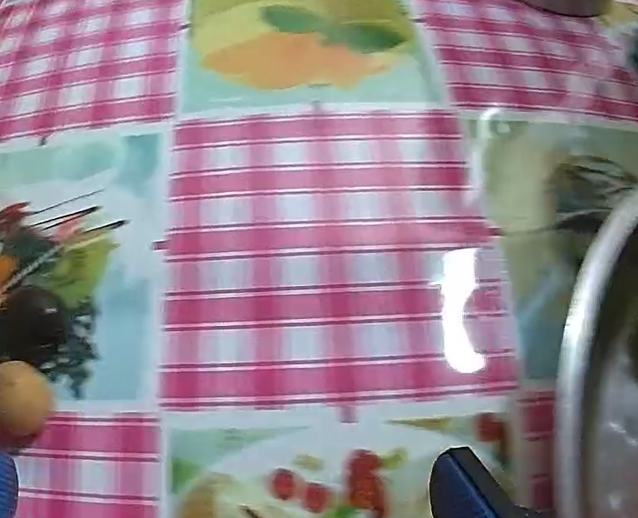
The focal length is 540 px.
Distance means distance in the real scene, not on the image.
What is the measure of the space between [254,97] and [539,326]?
0.150m

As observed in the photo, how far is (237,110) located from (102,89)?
0.068 m

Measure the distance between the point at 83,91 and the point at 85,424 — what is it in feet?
0.511

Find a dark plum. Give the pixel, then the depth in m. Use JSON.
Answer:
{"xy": [38, 318], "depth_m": 0.158}

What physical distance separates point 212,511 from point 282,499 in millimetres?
22

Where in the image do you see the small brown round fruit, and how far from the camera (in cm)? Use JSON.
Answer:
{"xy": [19, 399], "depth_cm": 14.3}

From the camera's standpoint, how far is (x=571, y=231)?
0.668 ft

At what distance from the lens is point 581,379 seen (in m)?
0.143

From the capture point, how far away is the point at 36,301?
0.161m

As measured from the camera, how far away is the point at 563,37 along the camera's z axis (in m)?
0.262

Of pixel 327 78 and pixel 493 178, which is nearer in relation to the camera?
pixel 493 178

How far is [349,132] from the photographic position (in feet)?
0.720

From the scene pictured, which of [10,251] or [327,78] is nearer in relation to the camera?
[10,251]

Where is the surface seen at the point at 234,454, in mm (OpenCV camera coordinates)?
(-26, 62, 160)

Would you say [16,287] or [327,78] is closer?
[16,287]

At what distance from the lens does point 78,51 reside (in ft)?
0.787

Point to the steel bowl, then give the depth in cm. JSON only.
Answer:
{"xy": [584, 316], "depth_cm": 15.2}

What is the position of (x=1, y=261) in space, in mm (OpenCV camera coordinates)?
(-127, -1, 188)

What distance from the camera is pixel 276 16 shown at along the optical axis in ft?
0.828

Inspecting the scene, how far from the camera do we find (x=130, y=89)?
0.747 feet
